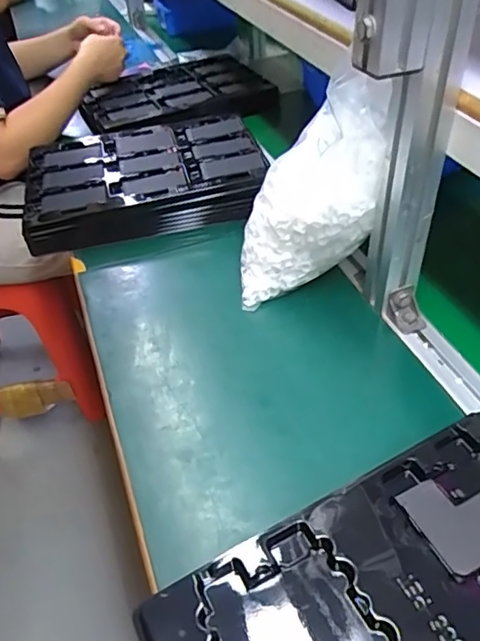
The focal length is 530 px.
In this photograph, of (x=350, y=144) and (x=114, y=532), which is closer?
(x=350, y=144)

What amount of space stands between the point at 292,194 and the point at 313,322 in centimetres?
14.0

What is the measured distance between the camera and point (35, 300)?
1110 mm

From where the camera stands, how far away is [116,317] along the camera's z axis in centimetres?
59.4

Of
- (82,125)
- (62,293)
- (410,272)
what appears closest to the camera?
(410,272)

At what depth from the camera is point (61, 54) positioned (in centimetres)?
111.2

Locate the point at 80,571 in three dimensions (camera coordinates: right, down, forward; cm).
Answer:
(-36.3, 57.0, 121.6)

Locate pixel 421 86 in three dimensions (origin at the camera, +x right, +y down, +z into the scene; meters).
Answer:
(0.140, -0.180, 0.411)

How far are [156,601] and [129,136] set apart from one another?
66.4cm

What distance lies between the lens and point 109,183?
717 mm

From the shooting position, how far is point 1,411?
128.4 centimetres

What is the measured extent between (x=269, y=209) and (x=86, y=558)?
1.019 m

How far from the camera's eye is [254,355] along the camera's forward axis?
0.542 metres

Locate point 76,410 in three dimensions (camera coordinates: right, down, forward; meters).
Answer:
(-0.404, 0.222, 1.318)

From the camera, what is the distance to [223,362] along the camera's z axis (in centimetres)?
53.2

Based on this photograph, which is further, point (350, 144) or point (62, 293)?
point (62, 293)

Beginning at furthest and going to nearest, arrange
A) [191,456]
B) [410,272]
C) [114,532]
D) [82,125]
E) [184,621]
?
1. [114,532]
2. [82,125]
3. [410,272]
4. [191,456]
5. [184,621]

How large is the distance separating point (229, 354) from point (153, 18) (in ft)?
3.943

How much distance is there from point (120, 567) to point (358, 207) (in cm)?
105.6

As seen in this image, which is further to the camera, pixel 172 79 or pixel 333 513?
pixel 172 79

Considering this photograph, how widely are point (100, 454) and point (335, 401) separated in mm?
944

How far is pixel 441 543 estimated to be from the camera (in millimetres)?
335

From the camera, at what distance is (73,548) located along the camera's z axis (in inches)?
48.67
